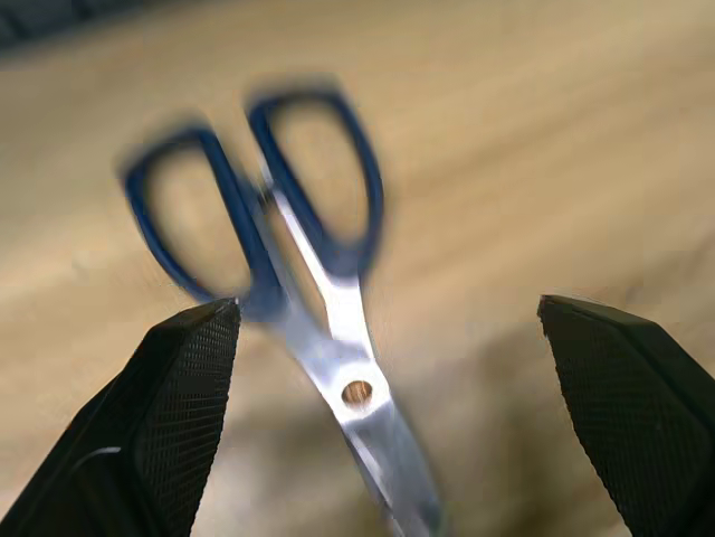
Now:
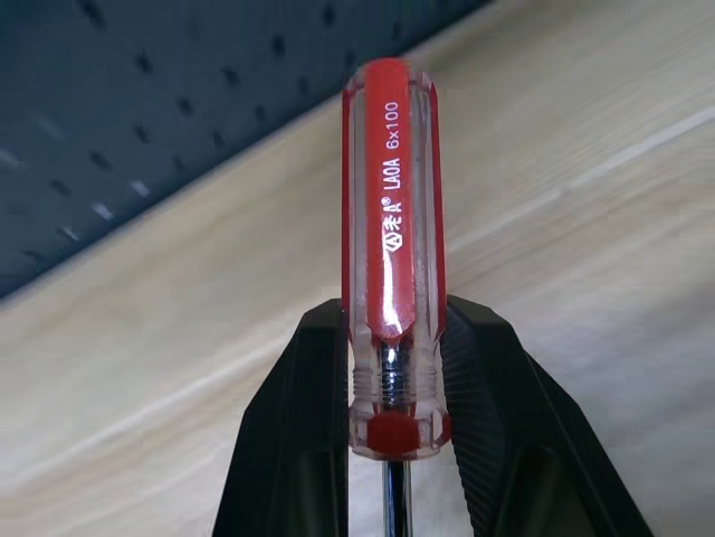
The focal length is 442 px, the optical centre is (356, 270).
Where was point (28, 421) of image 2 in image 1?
out of view
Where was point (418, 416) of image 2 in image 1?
moved
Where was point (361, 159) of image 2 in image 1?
out of view
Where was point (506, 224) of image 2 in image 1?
[10, 297]
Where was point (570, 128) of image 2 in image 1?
[107, 195]
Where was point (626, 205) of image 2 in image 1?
[127, 288]
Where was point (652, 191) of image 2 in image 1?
[154, 277]
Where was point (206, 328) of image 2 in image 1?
out of view
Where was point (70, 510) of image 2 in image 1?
out of view
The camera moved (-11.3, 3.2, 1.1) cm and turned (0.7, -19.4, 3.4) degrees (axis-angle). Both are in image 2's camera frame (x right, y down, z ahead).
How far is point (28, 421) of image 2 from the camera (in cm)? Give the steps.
Match in image 1: out of view, so can't triangulate
Estimated depth: about 21.2 cm
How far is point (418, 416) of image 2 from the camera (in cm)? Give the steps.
Match in image 1: it moved, so can't triangulate
Estimated depth: about 8.5 cm
